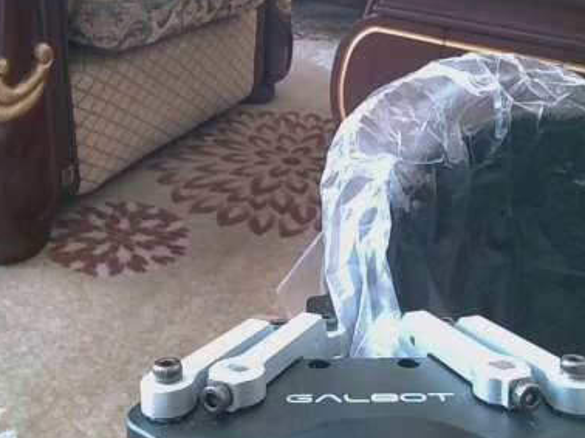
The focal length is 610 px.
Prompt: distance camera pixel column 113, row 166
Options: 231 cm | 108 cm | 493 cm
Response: 108 cm

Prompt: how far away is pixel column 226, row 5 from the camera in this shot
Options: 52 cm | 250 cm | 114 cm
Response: 114 cm

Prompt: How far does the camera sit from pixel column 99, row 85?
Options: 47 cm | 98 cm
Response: 98 cm

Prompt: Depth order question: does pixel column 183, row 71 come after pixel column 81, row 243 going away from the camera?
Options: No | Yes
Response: Yes

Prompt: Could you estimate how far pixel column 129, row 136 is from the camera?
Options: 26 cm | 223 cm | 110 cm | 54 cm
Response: 110 cm

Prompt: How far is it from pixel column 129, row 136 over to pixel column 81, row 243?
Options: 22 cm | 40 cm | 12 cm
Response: 22 cm

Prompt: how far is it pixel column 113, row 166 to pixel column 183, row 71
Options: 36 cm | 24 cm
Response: 24 cm

